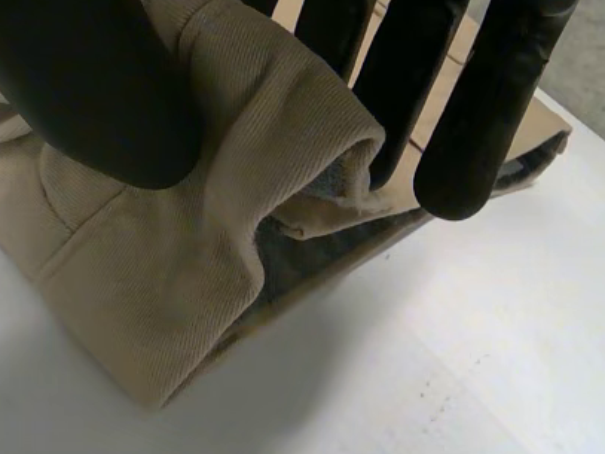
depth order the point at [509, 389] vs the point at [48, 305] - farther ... point at [509, 389]
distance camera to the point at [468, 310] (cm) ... 22.5
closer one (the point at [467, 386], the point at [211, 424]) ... point at [211, 424]
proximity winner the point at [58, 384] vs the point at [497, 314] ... point at [58, 384]
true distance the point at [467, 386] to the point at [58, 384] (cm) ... 12.7
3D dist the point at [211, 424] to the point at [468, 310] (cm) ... 12.0
